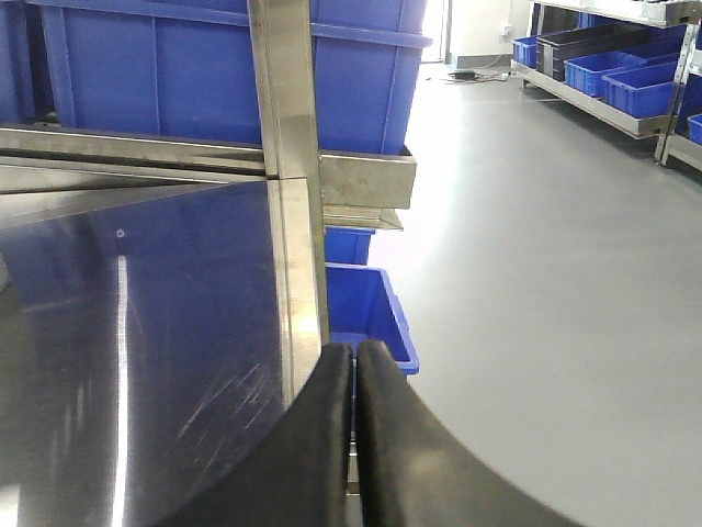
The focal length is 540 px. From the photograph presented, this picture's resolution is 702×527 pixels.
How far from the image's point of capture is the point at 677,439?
1.26 meters

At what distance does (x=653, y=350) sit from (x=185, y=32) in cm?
147.7

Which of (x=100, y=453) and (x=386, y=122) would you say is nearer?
(x=100, y=453)

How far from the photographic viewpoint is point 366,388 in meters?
0.10

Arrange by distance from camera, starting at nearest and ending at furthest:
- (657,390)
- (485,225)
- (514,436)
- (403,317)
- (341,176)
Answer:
(341,176)
(403,317)
(514,436)
(657,390)
(485,225)

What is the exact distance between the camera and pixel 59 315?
40.3 cm

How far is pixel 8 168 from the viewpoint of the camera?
631mm

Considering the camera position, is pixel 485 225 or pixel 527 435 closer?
pixel 527 435

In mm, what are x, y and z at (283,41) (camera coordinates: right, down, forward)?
(-71, -217, 577)

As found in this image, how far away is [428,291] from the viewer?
6.052ft

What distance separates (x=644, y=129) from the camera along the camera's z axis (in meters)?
2.85

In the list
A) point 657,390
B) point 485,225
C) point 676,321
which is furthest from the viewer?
point 485,225

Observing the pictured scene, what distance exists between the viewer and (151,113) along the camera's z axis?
697 millimetres

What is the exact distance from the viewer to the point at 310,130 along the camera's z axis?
62.4 cm

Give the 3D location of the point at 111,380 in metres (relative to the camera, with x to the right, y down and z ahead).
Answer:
(-0.149, 0.083, 0.340)

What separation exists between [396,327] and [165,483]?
0.84m

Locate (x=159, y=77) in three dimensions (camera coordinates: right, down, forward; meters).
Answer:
(-0.237, -0.209, 0.677)

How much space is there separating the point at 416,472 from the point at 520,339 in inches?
64.11

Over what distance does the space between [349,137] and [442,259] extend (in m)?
1.36

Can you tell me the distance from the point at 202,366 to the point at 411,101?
1.645 feet

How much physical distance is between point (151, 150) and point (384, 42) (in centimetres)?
31.4

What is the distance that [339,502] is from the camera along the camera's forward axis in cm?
6.4

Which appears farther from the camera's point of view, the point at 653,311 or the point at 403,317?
the point at 653,311
